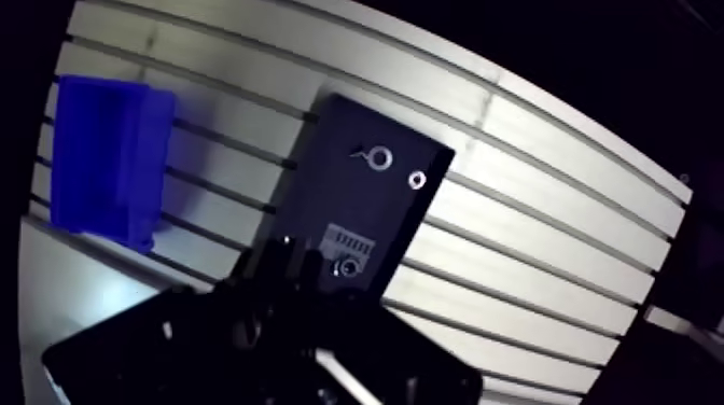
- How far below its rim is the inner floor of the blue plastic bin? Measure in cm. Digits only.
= 7.3
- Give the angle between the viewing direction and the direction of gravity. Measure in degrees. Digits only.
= 13
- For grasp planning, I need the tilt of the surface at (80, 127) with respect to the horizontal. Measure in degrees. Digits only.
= 82
